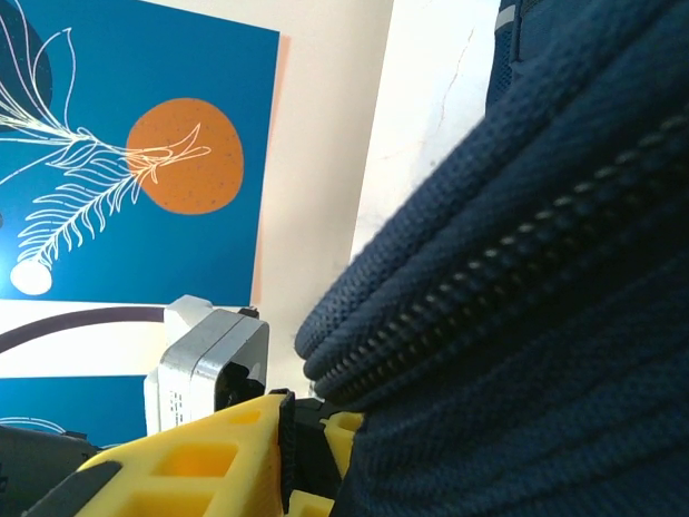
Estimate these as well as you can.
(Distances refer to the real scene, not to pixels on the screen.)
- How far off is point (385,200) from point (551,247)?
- about 50.1 cm
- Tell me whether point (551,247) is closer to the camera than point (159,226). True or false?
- true
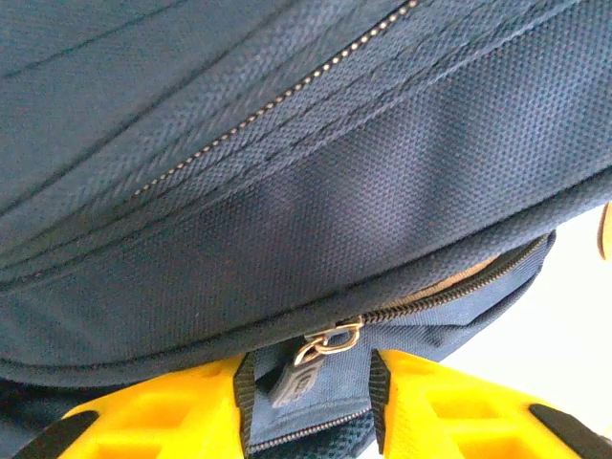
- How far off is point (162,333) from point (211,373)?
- about 2.0 cm
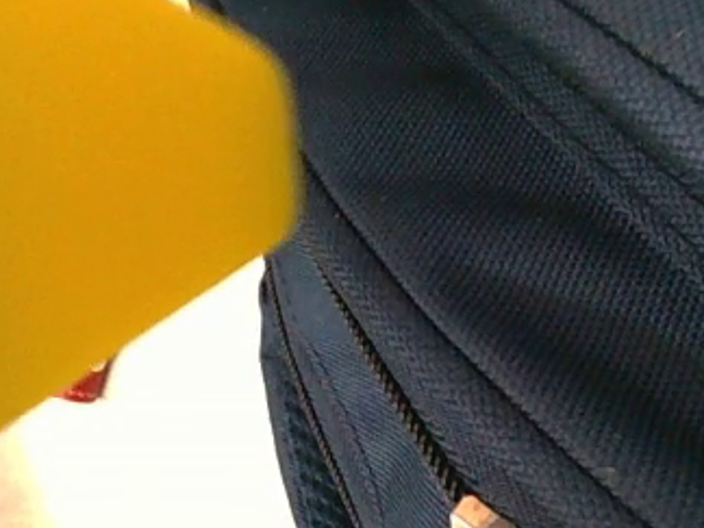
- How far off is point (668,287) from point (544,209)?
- about 1.8 cm
